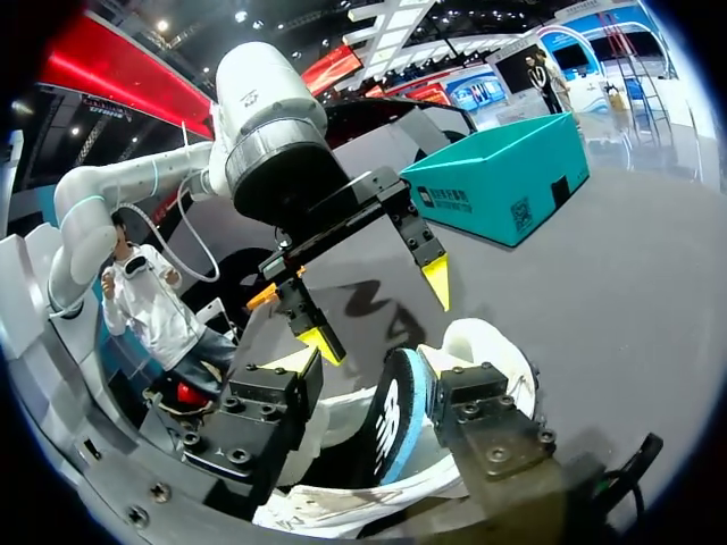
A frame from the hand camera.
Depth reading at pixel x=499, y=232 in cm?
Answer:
32.9 cm
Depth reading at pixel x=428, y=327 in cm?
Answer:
28.8 cm
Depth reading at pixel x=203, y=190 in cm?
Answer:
50.5 cm
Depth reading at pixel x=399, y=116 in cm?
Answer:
232.7 cm
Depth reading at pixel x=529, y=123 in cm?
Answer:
38.6 cm
